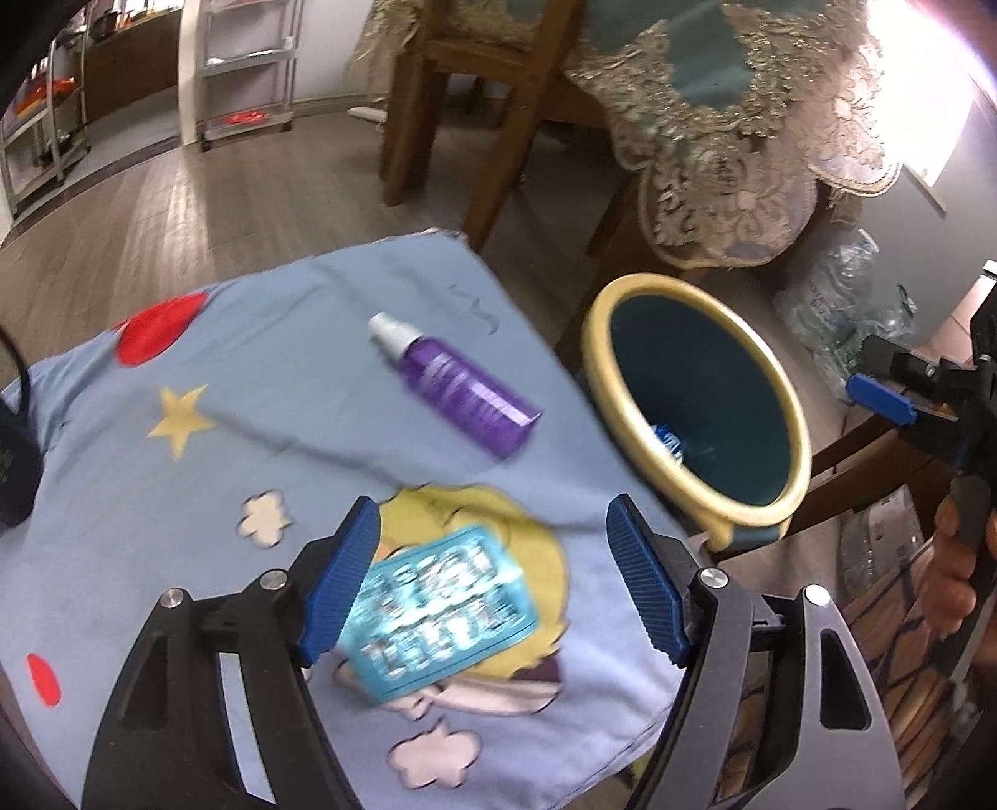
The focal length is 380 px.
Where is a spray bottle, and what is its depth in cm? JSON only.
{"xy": [458, 387], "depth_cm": 21.9}
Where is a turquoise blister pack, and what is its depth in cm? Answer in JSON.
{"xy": [437, 614], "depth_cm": 16.4}
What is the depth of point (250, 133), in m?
0.868
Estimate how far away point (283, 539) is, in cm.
17.2
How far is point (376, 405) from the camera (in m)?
0.224
